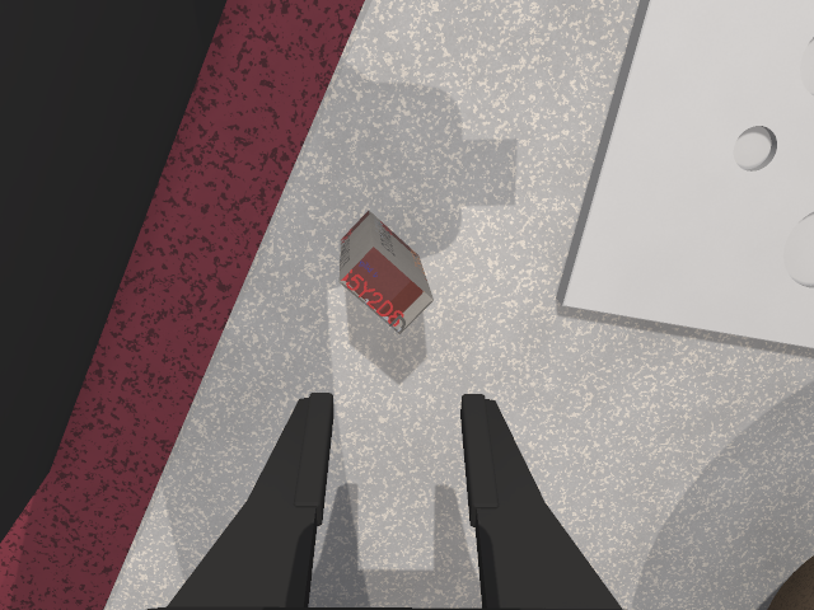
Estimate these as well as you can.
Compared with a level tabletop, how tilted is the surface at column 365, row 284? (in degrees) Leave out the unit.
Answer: 0
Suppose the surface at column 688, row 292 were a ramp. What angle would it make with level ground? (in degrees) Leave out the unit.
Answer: 0
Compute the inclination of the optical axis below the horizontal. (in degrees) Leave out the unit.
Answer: 70
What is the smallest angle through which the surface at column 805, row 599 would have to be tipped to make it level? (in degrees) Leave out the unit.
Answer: 56
